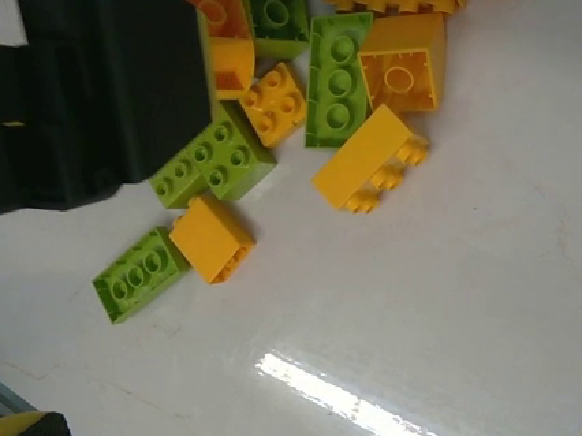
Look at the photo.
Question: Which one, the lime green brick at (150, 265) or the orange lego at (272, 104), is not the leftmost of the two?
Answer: the orange lego

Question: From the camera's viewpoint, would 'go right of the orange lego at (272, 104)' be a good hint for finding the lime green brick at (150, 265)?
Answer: no

